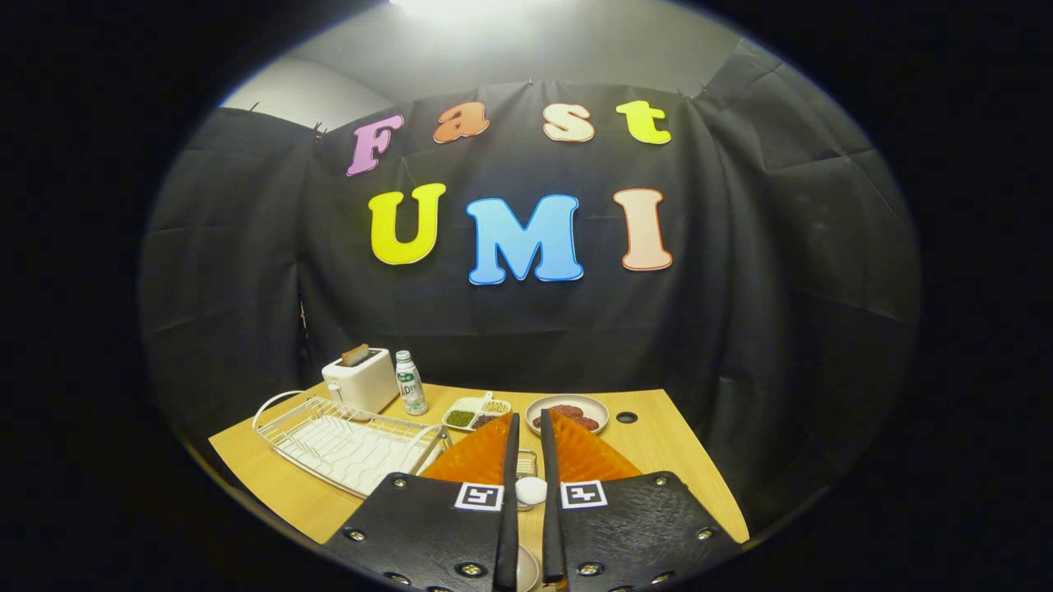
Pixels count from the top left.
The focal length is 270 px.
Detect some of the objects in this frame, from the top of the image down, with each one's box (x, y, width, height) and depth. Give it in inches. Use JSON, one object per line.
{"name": "orange letter A", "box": [434, 102, 55, 42], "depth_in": 27.9}
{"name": "pink letter F", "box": [346, 115, 58, 62], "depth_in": 28.5}
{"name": "yellow letter U", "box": [369, 183, 77, 82], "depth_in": 31.0}
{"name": "blue letter M", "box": [466, 195, 117, 90], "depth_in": 29.8}
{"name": "white toaster", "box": [322, 348, 77, 66], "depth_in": 21.8}
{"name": "white green bottle", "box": [395, 350, 34, 65], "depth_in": 22.8}
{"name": "white divided tray", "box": [442, 392, 71, 40], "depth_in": 25.4}
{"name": "round white plate", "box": [525, 394, 84, 41], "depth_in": 24.5}

